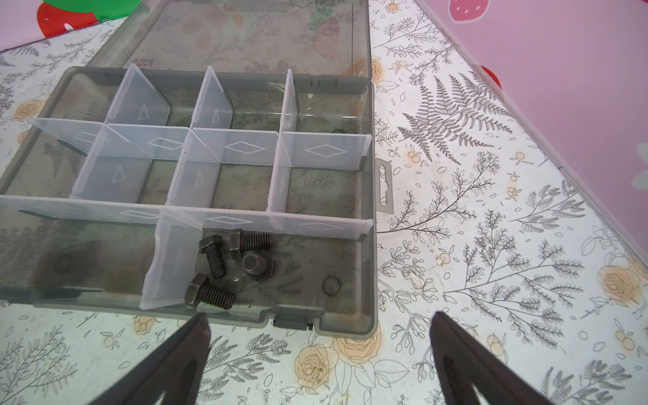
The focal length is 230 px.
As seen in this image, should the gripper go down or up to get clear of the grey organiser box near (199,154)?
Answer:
down
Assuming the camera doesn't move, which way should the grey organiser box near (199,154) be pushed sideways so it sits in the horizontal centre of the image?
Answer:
right
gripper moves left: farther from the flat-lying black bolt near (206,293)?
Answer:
no
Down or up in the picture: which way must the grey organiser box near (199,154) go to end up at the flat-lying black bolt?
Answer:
down
